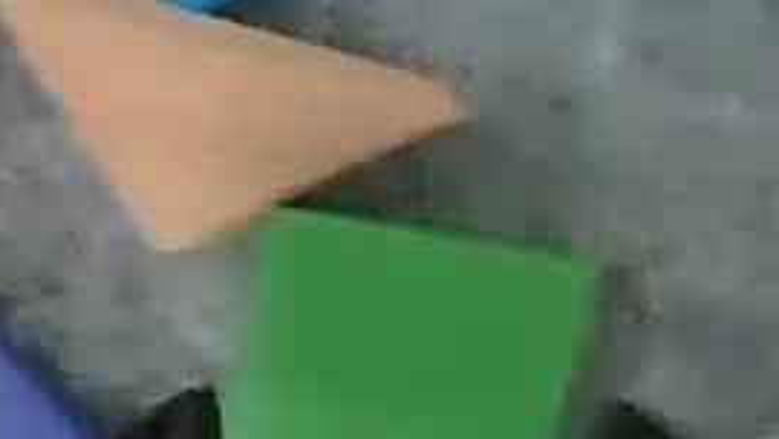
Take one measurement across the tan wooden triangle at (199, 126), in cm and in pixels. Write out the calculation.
True span ≈ 2.5 cm
Opposite edges: (164, 249), (230, 22)
Span in pixels = √((230 − 164)² + (249 − 22)²) = 236 px
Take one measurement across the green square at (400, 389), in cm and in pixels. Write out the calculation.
True span ≈ 3.5 cm
Opposite edges: (241, 361), (559, 418)
Span in pixels = √((559 − 241)² + (418 − 361)²) = 323 px
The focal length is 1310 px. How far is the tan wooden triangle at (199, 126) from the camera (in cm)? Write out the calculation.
Depth = focal length × true span ÷ span in pixels = 1310 × 2.5 ÷ 236 = 13.9 cm
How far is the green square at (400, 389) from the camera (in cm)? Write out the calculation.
Depth = focal length × true span ÷ span in pixels = 1310 × 3.5 ÷ 323 = 14.2 cm
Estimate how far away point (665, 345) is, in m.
0.146
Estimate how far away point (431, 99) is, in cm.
13.2
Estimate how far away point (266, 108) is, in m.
0.130
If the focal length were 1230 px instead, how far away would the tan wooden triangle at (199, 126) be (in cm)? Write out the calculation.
Depth = focal length × true span ÷ span in pixels = 1230 × 2.5 ÷ 236 = 13.0 cm
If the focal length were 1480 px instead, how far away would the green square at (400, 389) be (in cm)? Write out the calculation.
Depth = focal length × true span ÷ span in pixels = 1480 × 3.5 ÷ 323 = 16.0 cm
